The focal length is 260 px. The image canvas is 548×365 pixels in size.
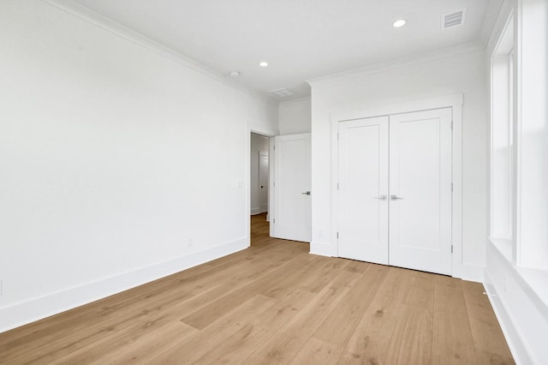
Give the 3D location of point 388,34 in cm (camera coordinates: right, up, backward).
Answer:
(128, 165, -291)

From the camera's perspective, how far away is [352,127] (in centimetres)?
391

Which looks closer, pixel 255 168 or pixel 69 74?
pixel 69 74

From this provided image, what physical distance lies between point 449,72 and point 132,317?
441 cm

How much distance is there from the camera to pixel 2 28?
2.04m

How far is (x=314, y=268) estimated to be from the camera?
3535mm

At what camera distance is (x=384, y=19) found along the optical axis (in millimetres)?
2625

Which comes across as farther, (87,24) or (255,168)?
(255,168)

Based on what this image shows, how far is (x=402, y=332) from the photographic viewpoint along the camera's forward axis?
205 centimetres

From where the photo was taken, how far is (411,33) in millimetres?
2891

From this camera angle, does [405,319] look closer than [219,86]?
Yes

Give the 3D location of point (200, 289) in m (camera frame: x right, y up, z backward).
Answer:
(-0.81, -1.18, -2.87)

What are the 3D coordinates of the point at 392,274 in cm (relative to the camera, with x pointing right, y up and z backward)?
(151, -117, -331)

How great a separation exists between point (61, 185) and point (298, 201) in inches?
144

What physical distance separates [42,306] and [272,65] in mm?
3686

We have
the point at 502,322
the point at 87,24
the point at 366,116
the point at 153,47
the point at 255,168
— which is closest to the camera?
the point at 502,322

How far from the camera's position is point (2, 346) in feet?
6.11

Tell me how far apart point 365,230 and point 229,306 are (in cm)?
227

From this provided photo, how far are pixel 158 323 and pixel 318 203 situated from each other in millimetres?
2819

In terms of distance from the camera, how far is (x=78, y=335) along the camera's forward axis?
2006 mm

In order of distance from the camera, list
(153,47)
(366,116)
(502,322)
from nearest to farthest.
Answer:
(502,322) < (153,47) < (366,116)

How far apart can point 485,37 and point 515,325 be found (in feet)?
9.41

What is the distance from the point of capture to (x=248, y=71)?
12.8 ft
